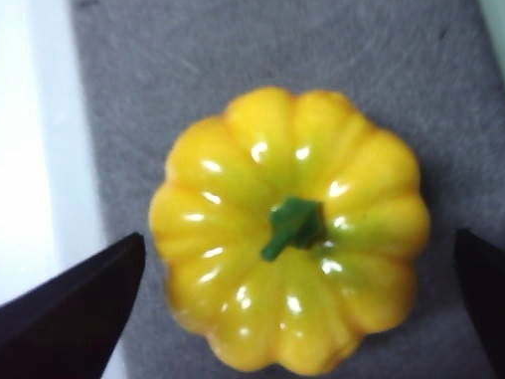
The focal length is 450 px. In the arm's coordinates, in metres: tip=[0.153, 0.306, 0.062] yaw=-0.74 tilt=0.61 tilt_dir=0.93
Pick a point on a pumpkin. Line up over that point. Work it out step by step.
Pumpkin: at (289, 225)
Going straight down, the gripper lands at: (302, 246)
Gap right in the image ≈ -0.003 m
Gap up in the image ≈ 0.004 m
Image right, in the arm's axes = (cos(yaw), sin(yaw)) = (cos(-0.74), sin(-0.74)) = (0.738, -0.674)
Image up, in the arm's axes = (-sin(yaw), cos(yaw)) = (0.674, 0.738)
Move = gap right × image right + gap up × image up = -0.003 × (0.738, -0.674) + 0.004 × (0.674, 0.738) = (0.000, 0.005) m
Goal = tip + move = (0.153, 0.306) + (0.000, 0.005) = (0.153, 0.311) m
Distance to move = √(0.000² + 0.005²) = 0.005 m
Lined up before the move (within 0.02 m)? 0.005 < 0.02, so yes
